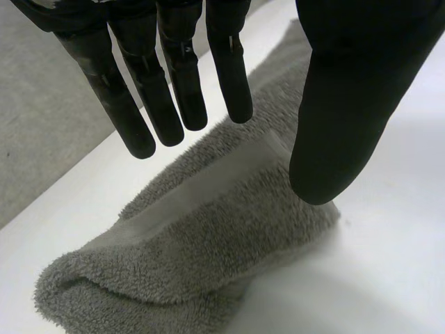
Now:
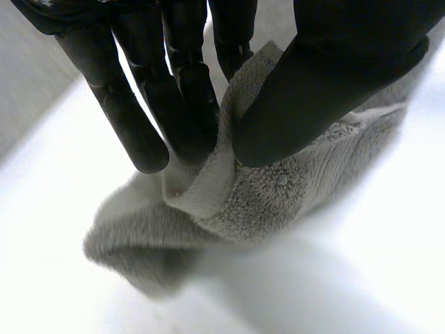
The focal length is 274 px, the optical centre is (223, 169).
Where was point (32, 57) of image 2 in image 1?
[81, 101]
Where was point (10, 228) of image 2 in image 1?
[17, 273]
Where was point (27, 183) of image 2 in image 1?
[48, 223]
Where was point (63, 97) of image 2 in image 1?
[103, 139]
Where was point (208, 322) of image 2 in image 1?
out of view
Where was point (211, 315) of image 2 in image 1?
out of view
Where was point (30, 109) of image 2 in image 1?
[71, 149]
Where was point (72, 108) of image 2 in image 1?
[109, 150]
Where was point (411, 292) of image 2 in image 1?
out of view
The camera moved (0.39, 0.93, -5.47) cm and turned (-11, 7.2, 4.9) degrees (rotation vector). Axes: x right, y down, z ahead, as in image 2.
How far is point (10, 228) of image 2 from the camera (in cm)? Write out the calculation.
Same point in image 1: (17, 273)
Lens distortion: small
Without the rotation = (17, 273) rotated by (11, -7.2, -4.9) degrees = (-19, 243)
Disparity in x = -19 - 10 = -29 px
Pixels from centre = -19 - 223 = -242 px
Depth = (focal length * move right - pixels from centre * move ahead) / disparity = (274 * 0.39 - (-242) * (-5.47)) / (-29) = (106.86 - 1323.74) / (-29) = -1216.88 / (-29) = 42.0 cm
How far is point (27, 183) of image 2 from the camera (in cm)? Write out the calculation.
Same point in image 1: (48, 223)
Lens distortion: small
Without the rotation = (48, 223) rotated by (11, -7.2, -4.9) degrees = (4, 189)
Disparity in x = 4 - 27 = -23 px
Pixels from centre = 4 - 223 = -219 px
Depth = (focal length * move right - pixels from centre * move ahead) / disparity = (274 * 0.39 - (-219) * (-5.47)) / (-23) = (106.86 - 1197.93) / (-23) = -1091.07 / (-23) = 47.4 cm
